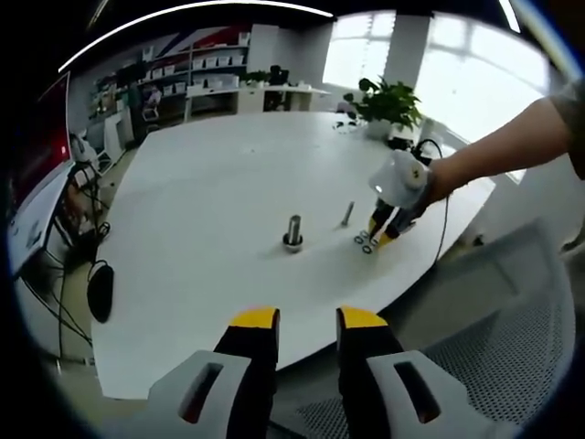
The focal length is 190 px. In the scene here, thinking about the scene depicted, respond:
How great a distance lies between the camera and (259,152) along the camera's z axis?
60.9cm

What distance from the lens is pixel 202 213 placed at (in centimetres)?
37.2

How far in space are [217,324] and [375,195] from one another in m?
0.477

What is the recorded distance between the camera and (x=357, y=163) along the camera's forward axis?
648mm

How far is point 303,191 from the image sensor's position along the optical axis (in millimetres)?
470

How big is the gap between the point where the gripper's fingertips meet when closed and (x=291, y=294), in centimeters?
16.5

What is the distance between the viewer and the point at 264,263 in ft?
1.018

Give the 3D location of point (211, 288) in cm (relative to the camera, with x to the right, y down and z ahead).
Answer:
(-14.4, 10.0, 26.2)

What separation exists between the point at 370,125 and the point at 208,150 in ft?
2.655

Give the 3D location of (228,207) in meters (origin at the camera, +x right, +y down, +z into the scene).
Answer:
(-0.167, -0.035, 0.395)

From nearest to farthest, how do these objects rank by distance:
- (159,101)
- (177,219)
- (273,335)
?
(273,335), (177,219), (159,101)

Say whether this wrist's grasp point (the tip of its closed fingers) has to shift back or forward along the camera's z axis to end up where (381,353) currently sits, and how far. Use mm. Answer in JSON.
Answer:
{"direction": "back", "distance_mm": 63}

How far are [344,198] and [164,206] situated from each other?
441 mm

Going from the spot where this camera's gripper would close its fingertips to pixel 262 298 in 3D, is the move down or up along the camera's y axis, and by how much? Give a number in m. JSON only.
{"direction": "down", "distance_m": 0.060}

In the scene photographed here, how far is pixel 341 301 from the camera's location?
11.00 inches

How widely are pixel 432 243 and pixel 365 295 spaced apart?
0.824 feet

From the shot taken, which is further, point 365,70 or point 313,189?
point 365,70

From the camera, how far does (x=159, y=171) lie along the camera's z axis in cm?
47.4

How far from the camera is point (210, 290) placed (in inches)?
10.22

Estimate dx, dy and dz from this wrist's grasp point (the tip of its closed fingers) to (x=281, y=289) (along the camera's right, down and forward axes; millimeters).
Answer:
(-33, 50, 158)

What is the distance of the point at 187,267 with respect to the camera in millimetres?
278

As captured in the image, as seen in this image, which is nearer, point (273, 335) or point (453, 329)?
point (273, 335)

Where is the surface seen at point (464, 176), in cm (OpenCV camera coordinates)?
(24.8, -7.2, 22.0)

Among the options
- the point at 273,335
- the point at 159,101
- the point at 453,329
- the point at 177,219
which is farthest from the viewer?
the point at 159,101

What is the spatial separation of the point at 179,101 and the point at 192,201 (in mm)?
5032

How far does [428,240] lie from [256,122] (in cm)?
92.2
